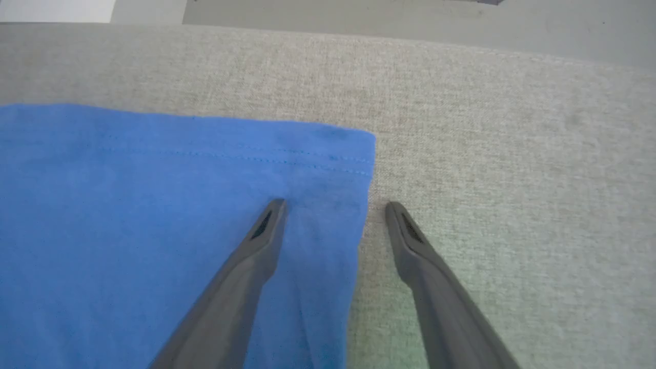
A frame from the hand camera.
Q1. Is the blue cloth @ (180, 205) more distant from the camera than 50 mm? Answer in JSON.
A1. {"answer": true}

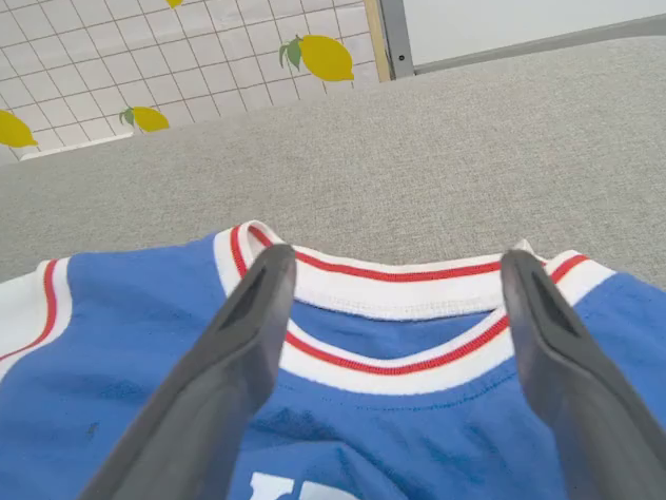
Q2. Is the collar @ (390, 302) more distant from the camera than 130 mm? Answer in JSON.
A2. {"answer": true}

